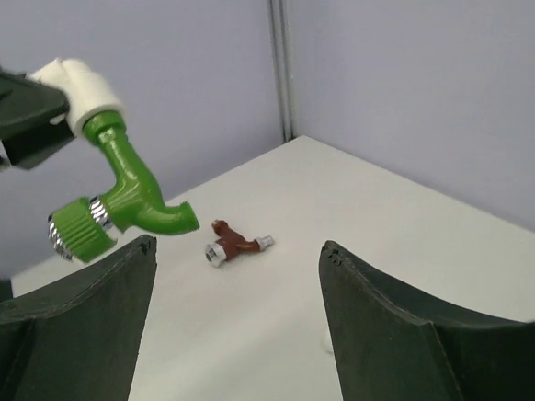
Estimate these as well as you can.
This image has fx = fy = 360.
Listing them left to right as the camera sees them, which should I name first, the small brown plastic faucet near (232, 245) or the green tap near (86, 227)?

the green tap

Shifting the gripper to the camera's right: is that moving closer to the green tap near (86, 227)?

no

